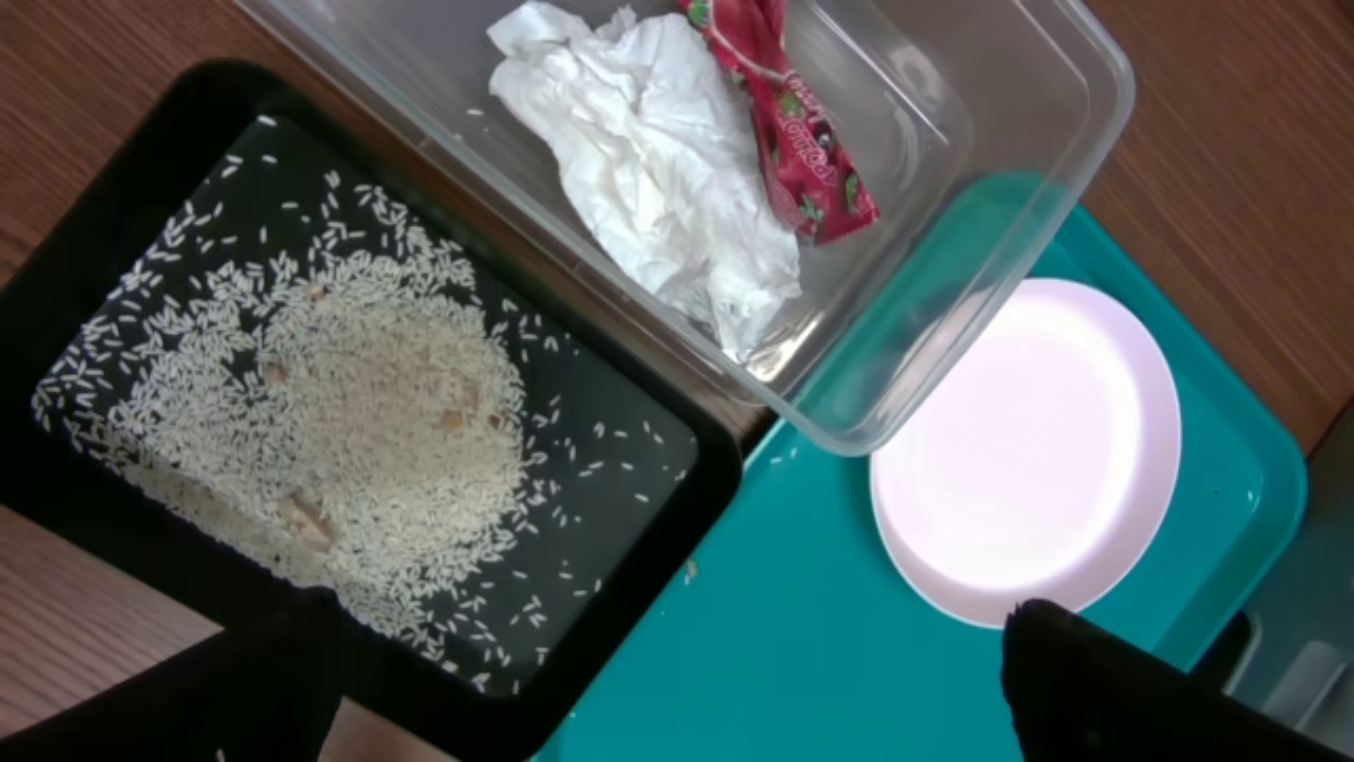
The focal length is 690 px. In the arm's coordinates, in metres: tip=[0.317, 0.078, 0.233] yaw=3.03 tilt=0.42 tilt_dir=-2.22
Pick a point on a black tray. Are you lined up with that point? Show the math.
Black tray: at (496, 727)
Where the gripper would land: (566, 405)
Error right in the picture: about -0.036 m
Error up in the picture: about -0.156 m
Picture right, in the arm's axes = (cos(yaw), sin(yaw)) = (cos(3.03), sin(3.03)) = (-0.994, 0.111)
Picture up, in the arm's axes = (-sin(yaw), cos(yaw)) = (-0.111, -0.994)
Move = error right * picture right + error up * picture up = -0.036 * (-0.994, 0.111) + (-0.156) * (-0.111, -0.994) = (0.053, 0.151) m
Goal = tip + move = (0.317, 0.078) + (0.053, 0.151) = (0.370, 0.229) m
Length of the move = sqrt(0.053^2 + 0.151^2) = 0.160 m
Lined up (within 0.02 m)? 0.160 >= 0.02, so no
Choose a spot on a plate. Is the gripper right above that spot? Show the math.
Plate: at (1022, 477)
Where the gripper would land: (566, 405)
Error right in the picture: about 0.249 m
Error up in the picture: about -0.046 m
Picture right, in the arm's axes = (cos(yaw), sin(yaw)) = (cos(3.03), sin(3.03)) = (-0.994, 0.111)
Picture up, in the arm's axes = (-sin(yaw), cos(yaw)) = (-0.111, -0.994)
Move = error right * picture right + error up * picture up = 0.249 * (-0.994, 0.111) + (-0.046) * (-0.111, -0.994) = (-0.242, 0.073) m
Goal = tip + move = (0.317, 0.078) + (-0.242, 0.073) = (0.075, 0.151) m
Length of the move = sqrt((-0.242)^2 + 0.073^2) = 0.253 m
Lined up (within 0.02 m)? 0.253 >= 0.02, so no
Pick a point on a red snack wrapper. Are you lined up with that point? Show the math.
Red snack wrapper: at (826, 208)
Where the gripper would land: (566, 405)
Error right in the picture: about 0.105 m
Error up in the picture: about 0.087 m
Picture right, in the arm's axes = (cos(yaw), sin(yaw)) = (cos(3.03), sin(3.03)) = (-0.994, 0.111)
Picture up, in the arm's axes = (-sin(yaw), cos(yaw)) = (-0.111, -0.994)
Move = error right * picture right + error up * picture up = 0.105 * (-0.994, 0.111) + 0.087 * (-0.111, -0.994) = (-0.114, -0.075) m
Goal = tip + move = (0.317, 0.078) + (-0.114, -0.075) = (0.203, 0.003) m
Length of the move = sqrt((-0.114)^2 + (-0.075)^2) = 0.136 m
Lined up (within 0.02 m)? 0.136 >= 0.02, so no
